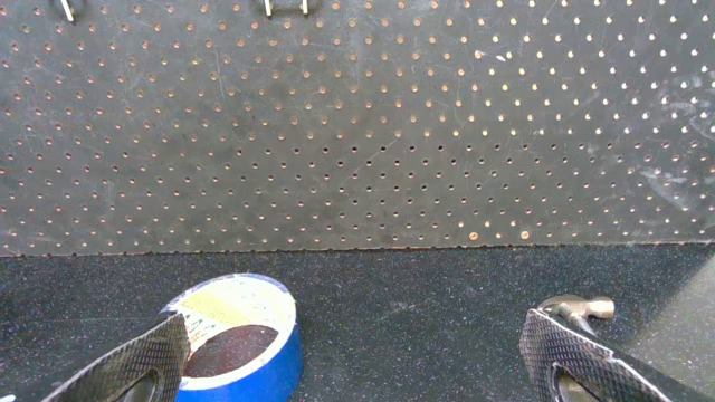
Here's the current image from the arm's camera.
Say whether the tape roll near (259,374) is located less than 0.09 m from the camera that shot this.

no

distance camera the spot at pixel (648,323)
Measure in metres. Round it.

About 0.28 m from the camera.

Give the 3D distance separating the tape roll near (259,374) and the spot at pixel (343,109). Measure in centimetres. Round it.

Roughly 21 cm.

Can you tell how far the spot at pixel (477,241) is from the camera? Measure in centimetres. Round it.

I'd estimate 36 cm.

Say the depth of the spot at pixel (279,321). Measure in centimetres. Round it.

It's 26 cm away.

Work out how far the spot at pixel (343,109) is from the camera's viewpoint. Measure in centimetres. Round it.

31 cm or so.

